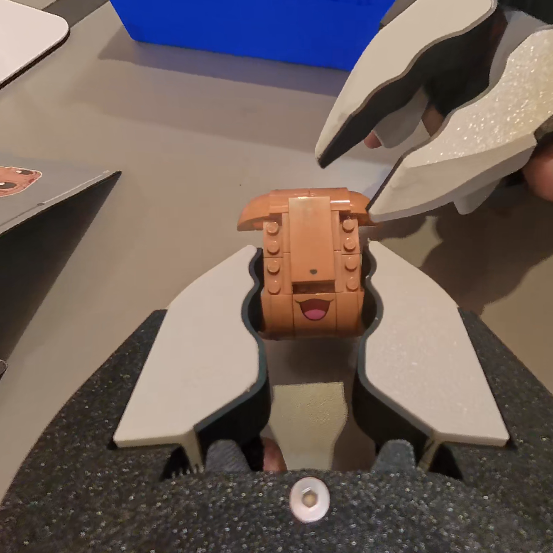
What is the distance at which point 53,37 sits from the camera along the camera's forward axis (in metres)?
0.314

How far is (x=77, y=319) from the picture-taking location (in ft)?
0.642

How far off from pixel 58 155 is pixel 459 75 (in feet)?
0.850

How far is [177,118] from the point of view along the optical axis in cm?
26.0

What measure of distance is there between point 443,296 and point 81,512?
0.091m

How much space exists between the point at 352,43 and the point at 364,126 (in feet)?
0.538

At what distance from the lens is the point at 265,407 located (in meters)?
0.078

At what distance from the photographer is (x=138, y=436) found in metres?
0.066

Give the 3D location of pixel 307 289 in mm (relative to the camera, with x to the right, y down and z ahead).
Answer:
(12, 5, 124)

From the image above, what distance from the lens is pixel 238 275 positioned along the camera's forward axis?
4.25 inches

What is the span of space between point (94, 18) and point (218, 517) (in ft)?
1.395

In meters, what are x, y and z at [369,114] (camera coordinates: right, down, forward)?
(0.037, -0.063, 0.125)

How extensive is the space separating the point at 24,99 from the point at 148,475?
13.12 inches

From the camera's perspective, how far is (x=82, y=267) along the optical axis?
0.691ft

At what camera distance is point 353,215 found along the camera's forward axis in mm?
131

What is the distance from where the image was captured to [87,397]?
75mm

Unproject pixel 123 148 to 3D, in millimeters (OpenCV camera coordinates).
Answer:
(-106, -92, 251)
